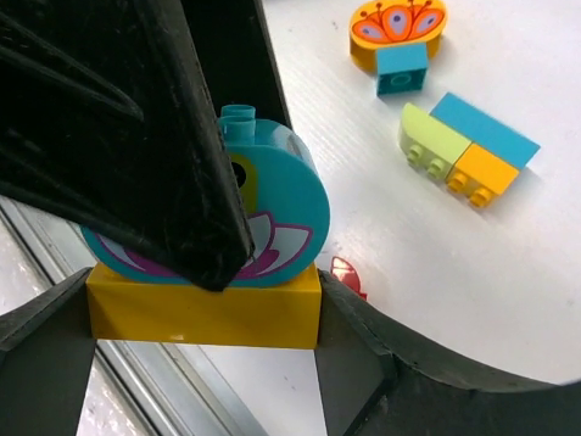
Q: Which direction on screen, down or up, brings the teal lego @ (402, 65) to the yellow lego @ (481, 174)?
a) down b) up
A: a)
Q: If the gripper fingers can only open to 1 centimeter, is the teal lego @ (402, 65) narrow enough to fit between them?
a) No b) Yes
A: a)
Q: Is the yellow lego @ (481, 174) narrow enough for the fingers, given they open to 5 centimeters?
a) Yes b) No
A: a)
